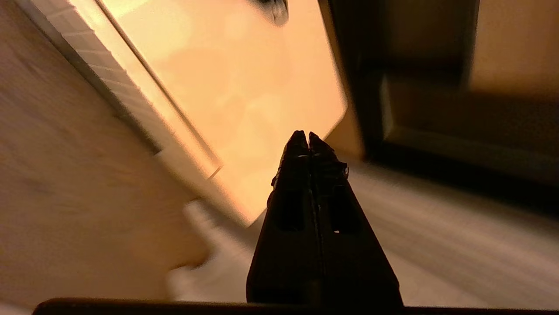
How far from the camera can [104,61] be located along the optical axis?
0.300 meters

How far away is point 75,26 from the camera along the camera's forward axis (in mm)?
278
